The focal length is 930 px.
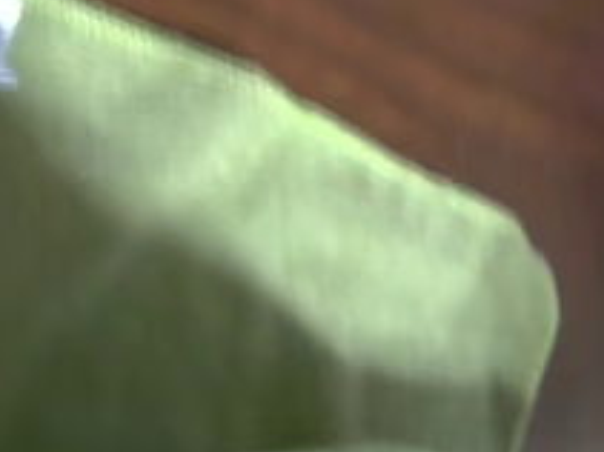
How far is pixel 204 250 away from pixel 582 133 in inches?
8.58

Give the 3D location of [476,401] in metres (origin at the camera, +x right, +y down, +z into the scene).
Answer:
(0.060, 0.063, 0.347)

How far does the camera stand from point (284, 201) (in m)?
0.270

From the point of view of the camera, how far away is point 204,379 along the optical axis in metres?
0.245

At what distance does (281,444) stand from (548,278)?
0.534 ft

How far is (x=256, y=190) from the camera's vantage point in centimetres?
26.1

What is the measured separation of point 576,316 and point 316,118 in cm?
18.8

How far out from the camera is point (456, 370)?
337 millimetres

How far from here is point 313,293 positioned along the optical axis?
27.9 centimetres

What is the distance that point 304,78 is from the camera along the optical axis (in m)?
0.277

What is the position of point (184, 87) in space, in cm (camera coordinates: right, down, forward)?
(-3.0, -3.5, 23.8)

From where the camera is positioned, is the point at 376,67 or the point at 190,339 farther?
the point at 376,67

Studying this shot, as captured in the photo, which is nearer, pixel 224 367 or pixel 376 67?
pixel 224 367

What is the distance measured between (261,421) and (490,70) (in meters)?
0.161

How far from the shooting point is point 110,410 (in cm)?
22.0

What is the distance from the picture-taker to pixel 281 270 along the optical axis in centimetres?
26.9

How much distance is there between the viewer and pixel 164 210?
0.234 m

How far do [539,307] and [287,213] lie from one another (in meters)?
0.152

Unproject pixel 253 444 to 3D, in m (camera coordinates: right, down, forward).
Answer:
(-0.014, 0.061, 0.259)

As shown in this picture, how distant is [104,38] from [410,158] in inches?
5.15
